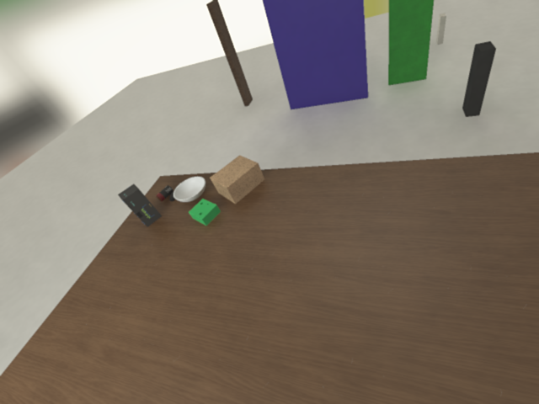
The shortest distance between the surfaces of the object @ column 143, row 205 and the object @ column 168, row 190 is 35 mm.
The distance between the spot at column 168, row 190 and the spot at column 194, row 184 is 83 mm.
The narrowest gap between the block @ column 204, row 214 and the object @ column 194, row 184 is 32 mm.
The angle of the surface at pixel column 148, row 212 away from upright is 0°.
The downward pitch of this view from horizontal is 41°.
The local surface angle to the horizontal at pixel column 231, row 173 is 0°.
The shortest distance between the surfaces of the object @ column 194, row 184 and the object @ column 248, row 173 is 38 mm.
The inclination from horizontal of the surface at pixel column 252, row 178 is 90°.
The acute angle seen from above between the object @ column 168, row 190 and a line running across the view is 54°.
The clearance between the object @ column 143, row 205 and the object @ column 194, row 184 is 60 mm.
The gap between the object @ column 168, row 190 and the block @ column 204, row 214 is 163 mm.
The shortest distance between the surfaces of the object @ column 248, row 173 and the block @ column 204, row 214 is 41 mm.
